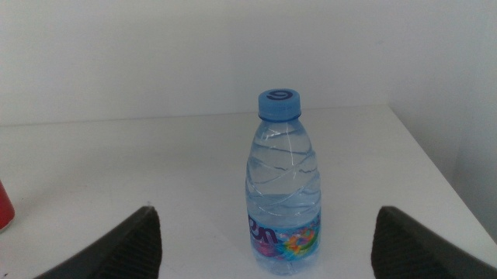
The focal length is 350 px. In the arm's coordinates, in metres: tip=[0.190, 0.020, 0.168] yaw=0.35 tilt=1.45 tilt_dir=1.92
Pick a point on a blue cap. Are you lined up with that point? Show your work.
Blue cap: at (278, 100)
Going straight down, the gripper lands: below the image
Gap right in the image ≈ 0.014 m
Gap up in the image ≈ 0.143 m
Image right, in the arm's axes = (cos(yaw), sin(yaw)) = (cos(0.35), sin(0.35)) = (0.939, 0.343)
Image up, in the arm's axes = (-sin(yaw), cos(yaw)) = (-0.343, 0.939)
Move = gap right × image right + gap up × image up = 0.014 × (0.939, 0.343) + 0.143 × (-0.343, 0.939) = (-0.036, 0.139) m
Target = tip + move = (0.190, 0.020) + (-0.036, 0.139) = (0.154, 0.159) m
Distance to move = √((-0.036)² + 0.139²) = 0.144 m
Lined up (within 0.02 m)? 0.144 ≥ 0.02, so no
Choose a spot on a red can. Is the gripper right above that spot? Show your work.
Red can: at (5, 204)
Going straight down, the gripper lands: below the image
Gap right in the image ≈ -0.294 m
Gap up in the image ≈ 0.235 m
Image right, in the arm's axes = (cos(yaw), sin(yaw)) = (cos(0.35), sin(0.35)) = (0.939, 0.343)
Image up, in the arm's axes = (-sin(yaw), cos(yaw)) = (-0.343, 0.939)
Move = gap right × image right + gap up × image up = -0.294 × (0.939, 0.343) + 0.235 × (-0.343, 0.939) = (-0.357, 0.120) m
Target = tip + move = (0.190, 0.020) + (-0.357, 0.120) = (-0.167, 0.140) m
Distance to move = √((-0.357)² + 0.120²) = 0.377 m
Lined up (within 0.02 m)? 0.377 ≥ 0.02, so no
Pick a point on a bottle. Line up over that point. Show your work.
Bottle: at (282, 181)
Going straight down, the gripper lands: below the image
Gap right in the image ≈ 0.016 m
Gap up in the image ≈ 0.132 m
Image right, in the arm's axes = (cos(yaw), sin(yaw)) = (cos(0.35), sin(0.35)) = (0.939, 0.343)
Image up, in the arm's axes = (-sin(yaw), cos(yaw)) = (-0.343, 0.939)
Move = gap right × image right + gap up × image up = 0.016 × (0.939, 0.343) + 0.132 × (-0.343, 0.939) = (-0.030, 0.129) m
Target = tip + move = (0.190, 0.020) + (-0.030, 0.129) = (0.160, 0.149) m
Distance to move = √((-0.030)² + 0.129²) = 0.132 m
Lined up already (within 0.02 m)? 0.132 ≥ 0.02, so no
